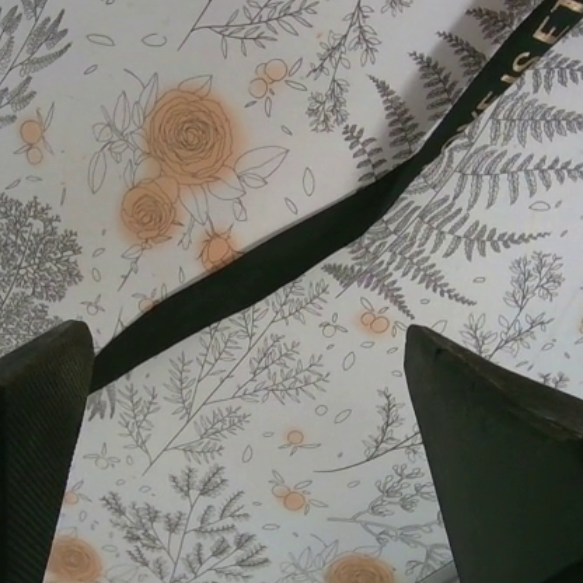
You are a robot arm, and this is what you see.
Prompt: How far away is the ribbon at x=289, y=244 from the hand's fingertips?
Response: 11.3 centimeters

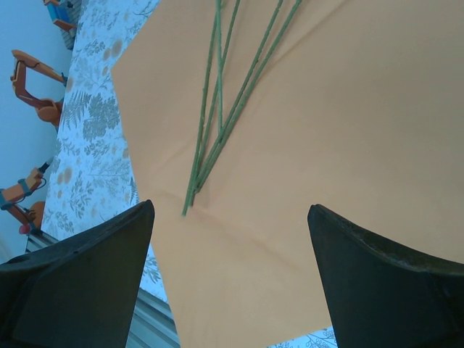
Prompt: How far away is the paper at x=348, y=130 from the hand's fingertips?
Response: 18.4 centimeters

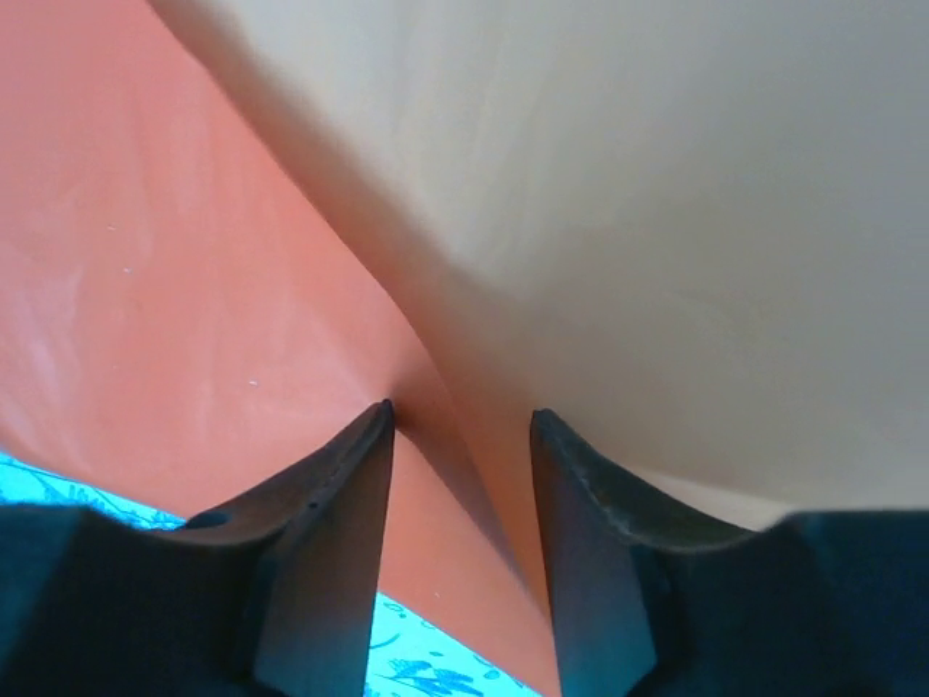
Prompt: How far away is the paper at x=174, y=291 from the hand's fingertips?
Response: 9.4 centimeters

